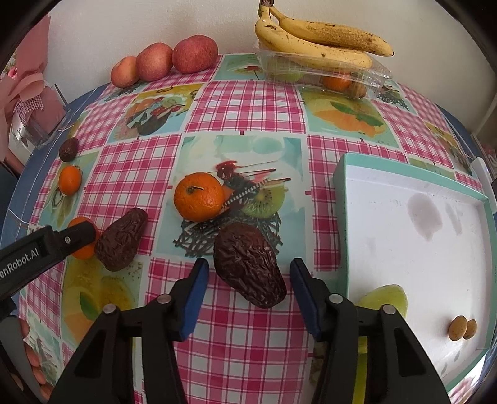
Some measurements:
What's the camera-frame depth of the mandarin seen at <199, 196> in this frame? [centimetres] 12.0
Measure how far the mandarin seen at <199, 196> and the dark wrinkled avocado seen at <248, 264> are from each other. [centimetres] 5.4
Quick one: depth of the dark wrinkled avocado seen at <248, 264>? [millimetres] 99
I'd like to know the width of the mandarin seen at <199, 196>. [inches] 1.4
